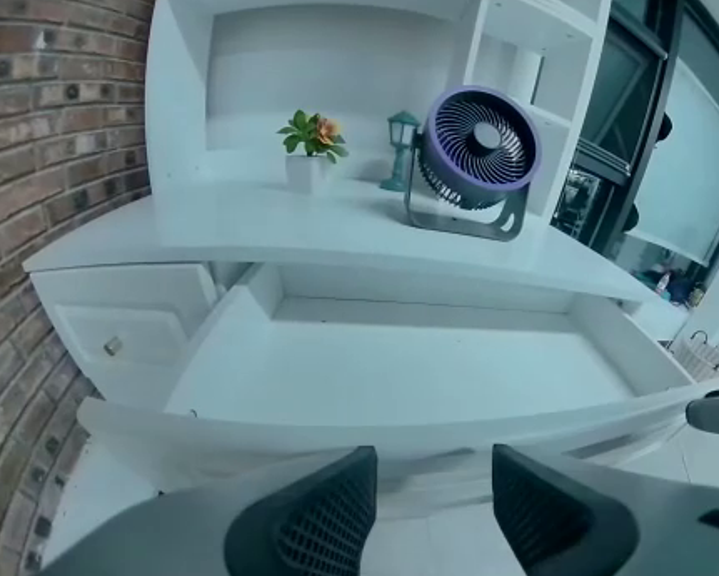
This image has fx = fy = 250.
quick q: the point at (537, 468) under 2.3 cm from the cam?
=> No
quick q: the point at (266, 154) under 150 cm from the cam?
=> Yes
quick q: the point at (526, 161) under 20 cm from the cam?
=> No
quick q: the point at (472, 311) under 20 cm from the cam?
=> No
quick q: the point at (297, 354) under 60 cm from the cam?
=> Yes
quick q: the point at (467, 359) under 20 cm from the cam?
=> No
